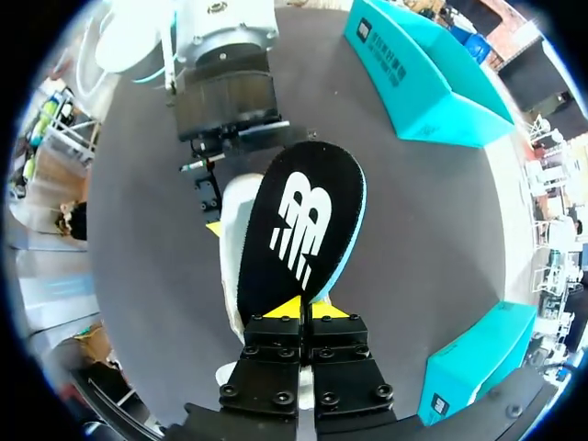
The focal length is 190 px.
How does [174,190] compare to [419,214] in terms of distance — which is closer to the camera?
[174,190]

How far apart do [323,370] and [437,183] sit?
0.349 meters

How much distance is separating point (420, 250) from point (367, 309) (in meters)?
0.124

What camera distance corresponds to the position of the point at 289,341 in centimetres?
7.3

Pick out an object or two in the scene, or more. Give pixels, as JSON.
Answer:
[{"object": "insole", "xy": [303, 225]}]

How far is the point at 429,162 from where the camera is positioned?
287mm

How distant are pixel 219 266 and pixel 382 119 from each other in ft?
1.143

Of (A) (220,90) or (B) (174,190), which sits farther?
(B) (174,190)

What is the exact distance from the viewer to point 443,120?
0.689 feet

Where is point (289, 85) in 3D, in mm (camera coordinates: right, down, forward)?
(-30, -242, 270)

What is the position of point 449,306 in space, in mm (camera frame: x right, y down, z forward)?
(269, 151, 268)

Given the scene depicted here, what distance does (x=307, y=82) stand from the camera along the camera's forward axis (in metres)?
0.274

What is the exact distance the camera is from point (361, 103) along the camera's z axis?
0.924ft

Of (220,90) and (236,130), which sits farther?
(236,130)

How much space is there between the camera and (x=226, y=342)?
8.84 inches

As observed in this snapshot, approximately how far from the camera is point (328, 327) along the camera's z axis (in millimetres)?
79

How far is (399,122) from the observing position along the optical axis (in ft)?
0.868

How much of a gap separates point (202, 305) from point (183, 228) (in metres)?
0.112
